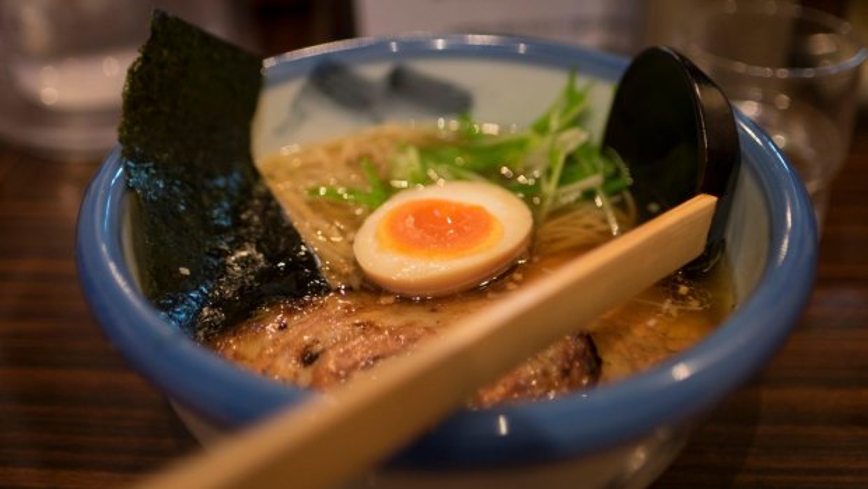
gripper opening for the soft-boiled egg half	35 millimeters.
true length of the orange egg yolk	40 millimeters.
the soft-boiled egg half longest visible dimension	58 millimeters.
the soft-boiled egg half camera depth	388 millimeters.
camera depth of the orange egg yolk	392 millimeters.
